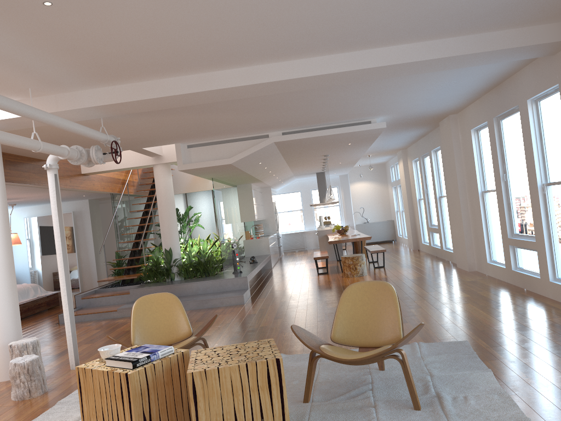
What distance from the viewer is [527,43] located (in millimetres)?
4495

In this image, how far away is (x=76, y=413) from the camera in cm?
376

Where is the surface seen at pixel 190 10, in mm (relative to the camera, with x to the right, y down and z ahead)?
(-615, -1363, 3315)

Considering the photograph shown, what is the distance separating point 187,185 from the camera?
1343 cm

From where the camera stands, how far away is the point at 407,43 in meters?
4.55

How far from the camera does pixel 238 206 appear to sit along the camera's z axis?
12.6 meters

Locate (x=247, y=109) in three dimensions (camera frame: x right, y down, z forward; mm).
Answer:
(-414, -1264, 6075)

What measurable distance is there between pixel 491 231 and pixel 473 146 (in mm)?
1363

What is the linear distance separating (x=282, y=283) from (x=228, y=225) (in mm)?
2120

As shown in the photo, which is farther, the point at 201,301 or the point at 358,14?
the point at 201,301

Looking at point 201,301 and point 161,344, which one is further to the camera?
point 201,301

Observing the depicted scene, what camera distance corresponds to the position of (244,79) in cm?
469

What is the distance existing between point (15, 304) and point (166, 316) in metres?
1.78

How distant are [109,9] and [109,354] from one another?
225 centimetres

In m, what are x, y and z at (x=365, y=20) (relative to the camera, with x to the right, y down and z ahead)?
(0.67, -1.51, 3.87)

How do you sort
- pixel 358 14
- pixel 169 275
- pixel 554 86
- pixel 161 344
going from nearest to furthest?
pixel 358 14
pixel 161 344
pixel 554 86
pixel 169 275

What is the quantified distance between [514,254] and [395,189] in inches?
371

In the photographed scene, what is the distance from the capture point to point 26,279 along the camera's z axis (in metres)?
12.7

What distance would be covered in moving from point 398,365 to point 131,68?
11.3ft

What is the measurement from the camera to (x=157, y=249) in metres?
9.46

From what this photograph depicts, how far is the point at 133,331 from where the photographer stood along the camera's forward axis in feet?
14.3

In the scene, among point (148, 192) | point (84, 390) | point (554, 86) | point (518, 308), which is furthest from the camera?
point (148, 192)

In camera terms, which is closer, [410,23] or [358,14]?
[358,14]
